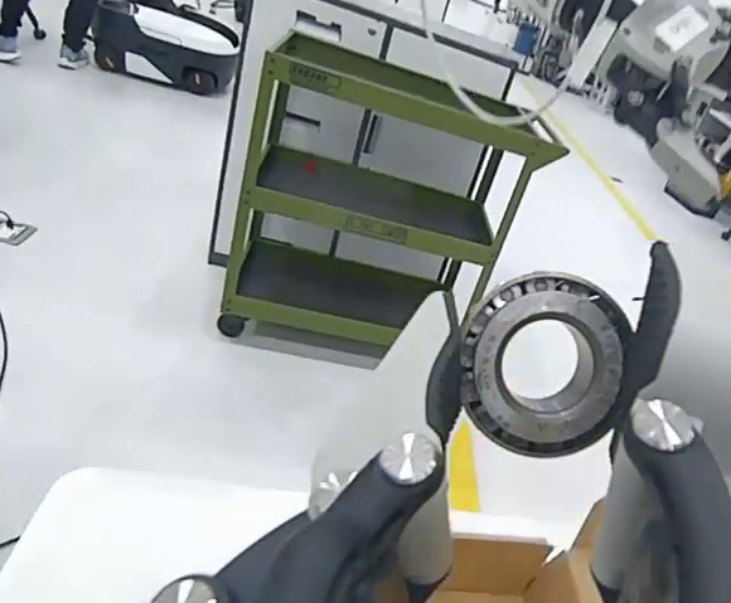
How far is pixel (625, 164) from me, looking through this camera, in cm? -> 390.4
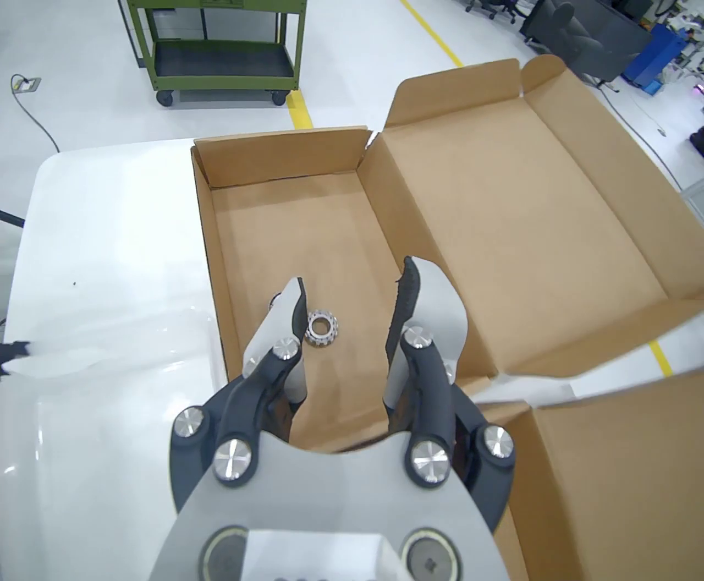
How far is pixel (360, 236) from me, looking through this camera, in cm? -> 32.8
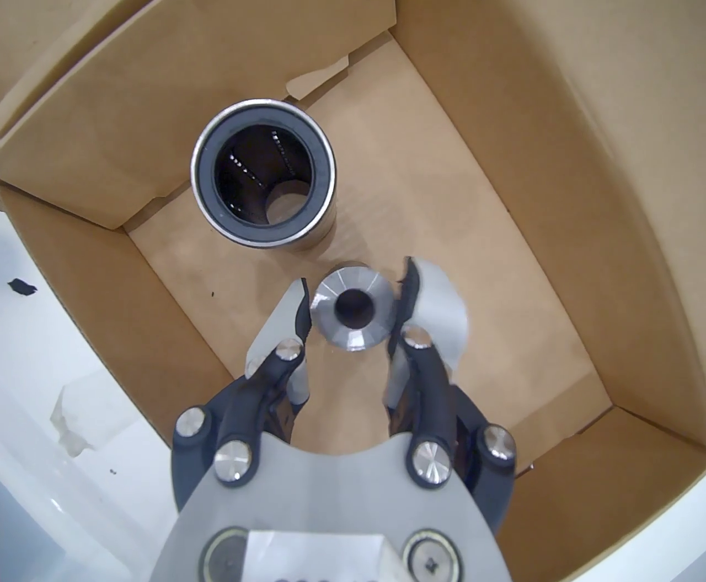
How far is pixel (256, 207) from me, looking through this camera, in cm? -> 13.5
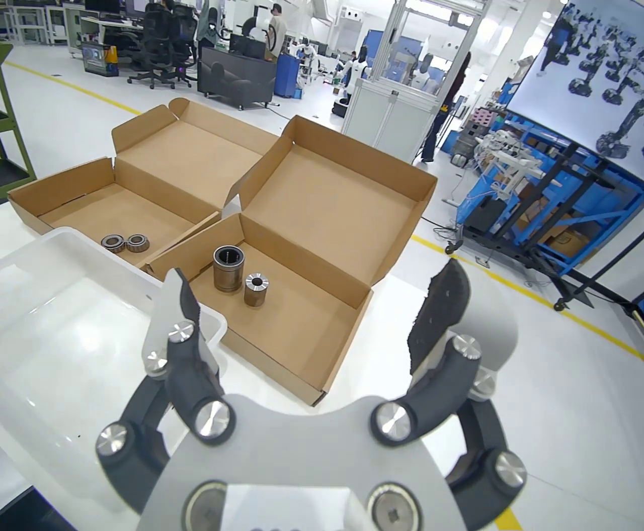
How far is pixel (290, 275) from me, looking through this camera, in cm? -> 49.2
